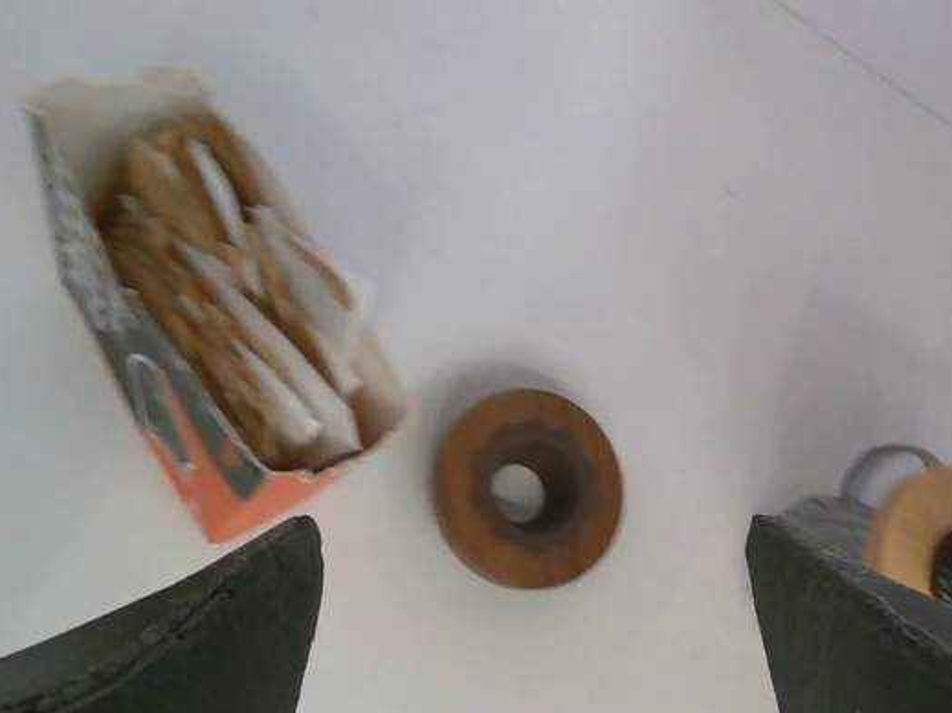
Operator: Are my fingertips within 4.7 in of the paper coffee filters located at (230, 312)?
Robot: No.
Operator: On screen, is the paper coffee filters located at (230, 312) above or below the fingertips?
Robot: Above.
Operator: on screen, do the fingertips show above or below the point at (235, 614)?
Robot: Above.
